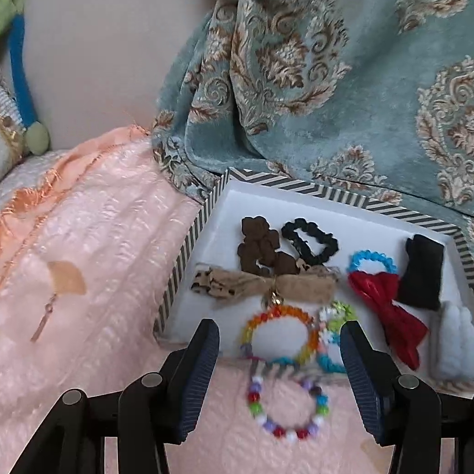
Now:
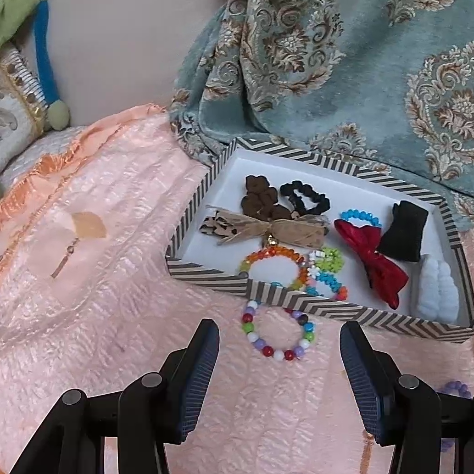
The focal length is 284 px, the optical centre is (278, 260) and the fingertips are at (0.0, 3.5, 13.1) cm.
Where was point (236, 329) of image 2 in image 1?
[241, 409]
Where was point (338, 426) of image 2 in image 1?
out of view
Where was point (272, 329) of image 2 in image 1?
[282, 406]
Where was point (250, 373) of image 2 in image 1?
[260, 456]
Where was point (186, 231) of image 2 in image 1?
[176, 292]
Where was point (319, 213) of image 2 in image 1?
[327, 258]
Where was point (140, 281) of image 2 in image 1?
[127, 358]
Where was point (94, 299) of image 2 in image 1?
[78, 379]
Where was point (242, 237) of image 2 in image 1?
[241, 298]
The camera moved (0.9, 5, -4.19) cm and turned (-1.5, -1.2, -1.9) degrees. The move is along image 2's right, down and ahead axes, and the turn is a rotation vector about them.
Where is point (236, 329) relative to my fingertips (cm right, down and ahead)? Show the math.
In image 1: (241, 409)
Lens distortion: too large to triangulate
Estimated depth ≈ 24.7 cm
Right of the camera ≈ -3.8 cm
Down from the camera ≈ 6.1 cm
Offset = (right, down, depth) − fingertips = (-3.8, 6.1, 24.7) − (0.0, 3.5, 13.1) = (-3.8, 2.6, 11.6) cm
Between the fingers? no
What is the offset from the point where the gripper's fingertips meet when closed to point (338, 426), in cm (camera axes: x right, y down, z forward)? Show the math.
In image 1: out of view, so can't triangulate
Estimated depth ≈ 20.4 cm
Right of the camera ≈ 5.0 cm
Down from the camera ≈ 13.9 cm
Offset = (right, down, depth) − fingertips = (5.0, 13.9, 20.4) − (0.0, 3.5, 13.1) = (5.0, 10.4, 7.3) cm
Between the fingers? no
